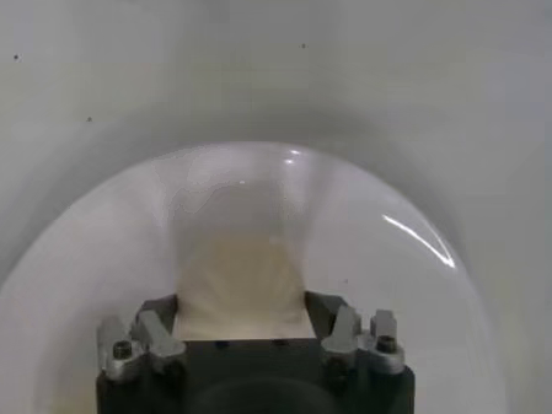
Need to know if the spot at pixel (369, 175) is further from the camera than the spot at pixel (48, 356). (yes/no) Yes
Judging by depth only, is the spot at pixel (484, 261) nearer to the viewer than the spot at pixel (155, 205)? (yes/no) No
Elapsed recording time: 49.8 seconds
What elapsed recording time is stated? The stated elapsed recording time is 49.8 seconds.
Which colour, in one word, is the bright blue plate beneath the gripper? White
Distance of the baozi near (239, 279) from the lens? 0.236m
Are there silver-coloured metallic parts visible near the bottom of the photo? Yes, silver-coloured metallic parts are visible there.
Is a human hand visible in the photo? No, there is no human hand visible.
Please tell me the depth of the spot at pixel (524, 199) as seen from the camera. 0.311m
